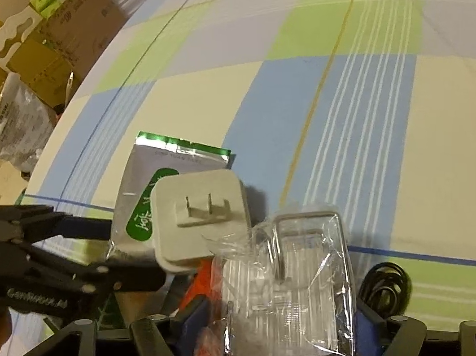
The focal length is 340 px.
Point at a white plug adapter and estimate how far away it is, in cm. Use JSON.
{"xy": [199, 206], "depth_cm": 20.0}
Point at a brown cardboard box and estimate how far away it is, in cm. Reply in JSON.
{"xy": [87, 20], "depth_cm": 89.6}
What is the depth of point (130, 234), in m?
0.211
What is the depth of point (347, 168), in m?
0.220
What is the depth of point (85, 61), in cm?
91.3
